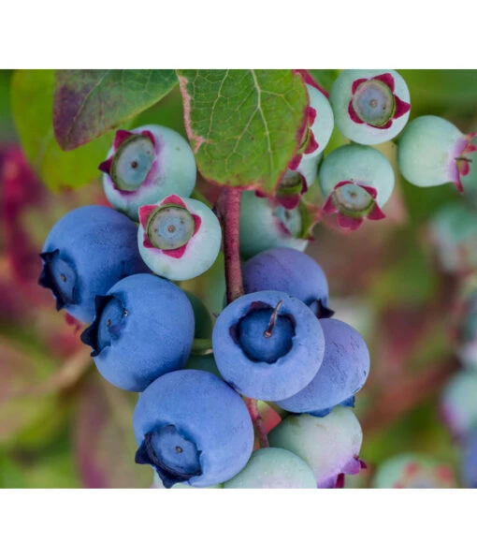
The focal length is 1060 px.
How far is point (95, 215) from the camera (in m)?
0.140
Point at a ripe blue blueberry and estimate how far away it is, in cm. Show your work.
Position in the image: (193, 429)
Endpoints: (141, 394), (244, 464)
Size in pixels = √((244 - 141)² + (464 - 394)²) = 125 px
Physical size ≈ 1.5 cm
Depth = focal length · physical size / size in pixels = 1060 · 1.5 / 125 = 12.7 cm
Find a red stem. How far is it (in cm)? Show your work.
Position in the image: (236, 277)
Endpoints: (224, 187), (262, 446)
Size in pixels = √((262 - 224)² + (446 - 187)²) = 262 px
Physical size ≈ 3.4 cm
Depth = focal length · physical size / size in pixels = 1060 · 3.4 / 262 = 13.8 cm
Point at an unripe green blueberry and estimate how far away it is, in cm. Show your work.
Position in the image: (147, 168)
Endpoints: (104, 189), (190, 147)
Size in pixels = √((190 - 104)² + (189 - 147)²) = 96 px
Physical size ≈ 1.3 cm
Depth = focal length · physical size / size in pixels = 1060 · 1.3 / 96 = 14.4 cm
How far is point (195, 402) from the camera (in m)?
0.125
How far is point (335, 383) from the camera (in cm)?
13.3
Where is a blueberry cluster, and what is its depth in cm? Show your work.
Position in the image: (271, 306)
Endpoints: (140, 463), (368, 70)
Size in pixels = √((368 - 140)² + (463 - 70)²) = 454 px
Physical size ≈ 5.8 cm
Depth = focal length · physical size / size in pixels = 1060 · 5.8 / 454 = 13.5 cm
